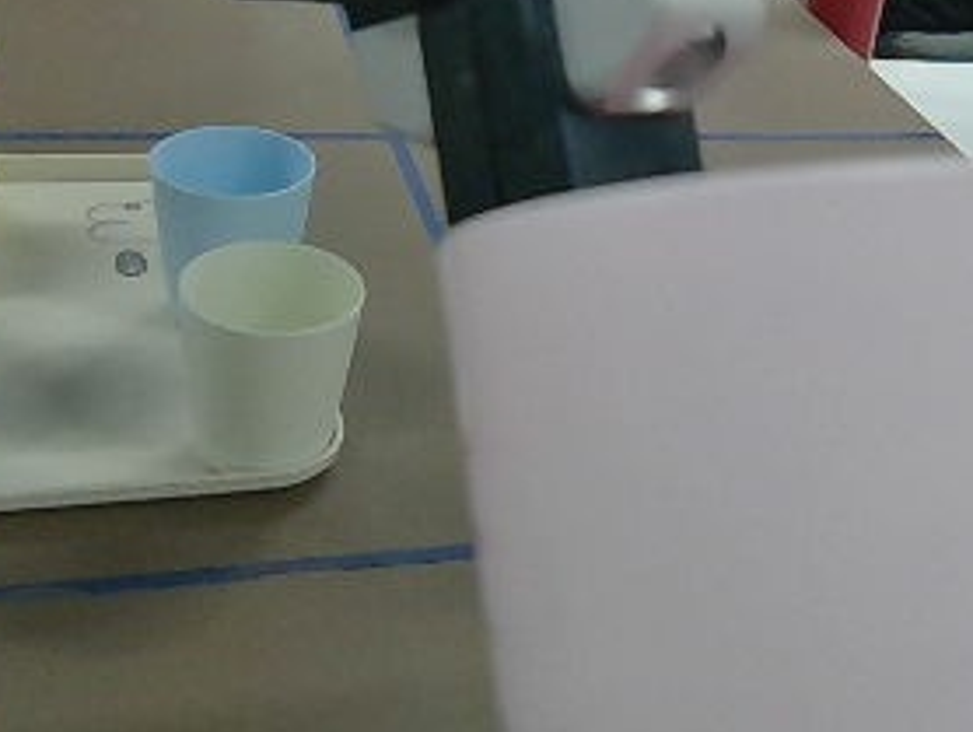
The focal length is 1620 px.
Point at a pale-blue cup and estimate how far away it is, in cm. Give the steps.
Position in the image: (225, 180)
Endpoints: (155, 215), (308, 196)
Size in the image = sqrt((308 - 155)^2 + (215 - 196)^2) = 154 px
True size ≈ 7.1 cm
Distance = focal length * true size / size in the image = 1620 * 7.1 / 154 = 74.7 cm
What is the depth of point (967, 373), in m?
0.114
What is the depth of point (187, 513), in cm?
67.1
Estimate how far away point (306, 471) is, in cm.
70.6
